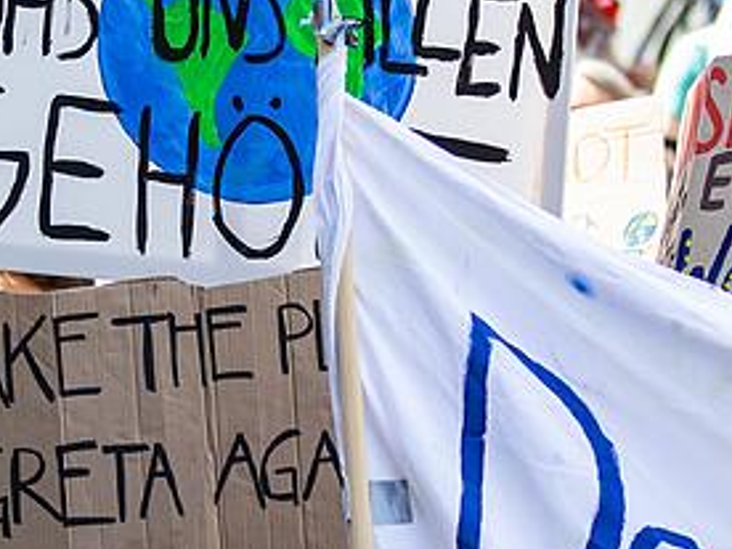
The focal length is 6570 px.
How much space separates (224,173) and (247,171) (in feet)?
0.13

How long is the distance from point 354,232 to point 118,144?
79 centimetres

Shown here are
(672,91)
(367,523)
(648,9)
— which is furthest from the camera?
(648,9)

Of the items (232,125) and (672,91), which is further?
(672,91)

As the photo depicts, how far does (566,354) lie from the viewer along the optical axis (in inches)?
348

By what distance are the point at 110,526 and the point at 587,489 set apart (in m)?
0.67

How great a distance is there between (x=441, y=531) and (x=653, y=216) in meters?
3.20

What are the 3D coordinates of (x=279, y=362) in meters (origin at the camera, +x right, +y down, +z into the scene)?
(-0.12, 0.12, 8.78)

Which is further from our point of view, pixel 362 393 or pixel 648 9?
pixel 648 9

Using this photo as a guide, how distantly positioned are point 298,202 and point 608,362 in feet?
3.14

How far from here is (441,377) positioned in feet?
28.9

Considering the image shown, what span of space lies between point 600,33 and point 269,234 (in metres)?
8.38

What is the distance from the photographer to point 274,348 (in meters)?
8.77

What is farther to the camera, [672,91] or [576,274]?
[672,91]

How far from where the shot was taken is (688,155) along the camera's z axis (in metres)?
10.7

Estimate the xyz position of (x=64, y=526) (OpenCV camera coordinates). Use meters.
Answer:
(-0.39, 0.33, 8.47)

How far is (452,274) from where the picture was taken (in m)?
8.90

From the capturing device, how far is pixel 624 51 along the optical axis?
2430cm

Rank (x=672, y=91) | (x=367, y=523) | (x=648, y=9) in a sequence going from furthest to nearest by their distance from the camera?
(x=648, y=9) > (x=672, y=91) > (x=367, y=523)

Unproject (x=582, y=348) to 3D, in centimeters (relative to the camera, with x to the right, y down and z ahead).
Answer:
(29, 10, 887)

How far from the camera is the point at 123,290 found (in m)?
8.65

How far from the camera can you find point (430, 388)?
8.80 m

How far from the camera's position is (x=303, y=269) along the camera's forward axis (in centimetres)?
910
